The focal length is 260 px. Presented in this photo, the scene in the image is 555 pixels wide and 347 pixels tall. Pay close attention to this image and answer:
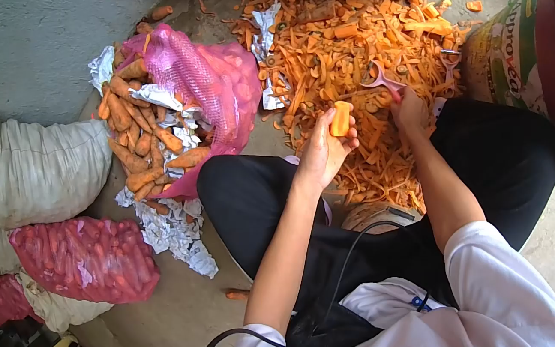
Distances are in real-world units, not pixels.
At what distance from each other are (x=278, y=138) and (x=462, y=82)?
0.558 meters

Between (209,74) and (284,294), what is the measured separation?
0.427 meters

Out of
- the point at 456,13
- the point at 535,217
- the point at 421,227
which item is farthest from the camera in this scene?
the point at 456,13

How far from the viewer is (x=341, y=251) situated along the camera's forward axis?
0.399 metres

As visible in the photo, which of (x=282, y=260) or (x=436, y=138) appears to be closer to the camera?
(x=282, y=260)

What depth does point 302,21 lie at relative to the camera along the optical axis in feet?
1.968

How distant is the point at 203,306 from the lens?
1075 millimetres

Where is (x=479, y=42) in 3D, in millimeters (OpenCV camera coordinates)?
(464, -309, 425)

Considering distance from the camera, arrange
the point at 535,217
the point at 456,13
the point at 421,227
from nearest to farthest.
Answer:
the point at 535,217 < the point at 421,227 < the point at 456,13

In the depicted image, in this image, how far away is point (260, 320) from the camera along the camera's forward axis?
32.4cm

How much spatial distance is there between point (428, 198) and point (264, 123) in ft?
1.773

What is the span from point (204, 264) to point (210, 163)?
2.085 ft

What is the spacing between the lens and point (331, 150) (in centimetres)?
40.7

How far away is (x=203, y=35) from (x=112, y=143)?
0.448 meters

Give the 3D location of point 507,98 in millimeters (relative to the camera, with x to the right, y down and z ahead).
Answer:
(432, -140, 342)

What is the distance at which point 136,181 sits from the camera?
594mm

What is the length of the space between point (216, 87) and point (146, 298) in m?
0.962

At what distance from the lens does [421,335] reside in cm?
21.4

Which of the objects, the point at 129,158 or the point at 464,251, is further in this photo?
the point at 129,158

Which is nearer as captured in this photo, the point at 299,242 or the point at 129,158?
the point at 299,242

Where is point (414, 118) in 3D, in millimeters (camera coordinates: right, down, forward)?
(254, -103, 438)

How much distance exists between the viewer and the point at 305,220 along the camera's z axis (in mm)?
383

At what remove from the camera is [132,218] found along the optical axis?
1.033 meters
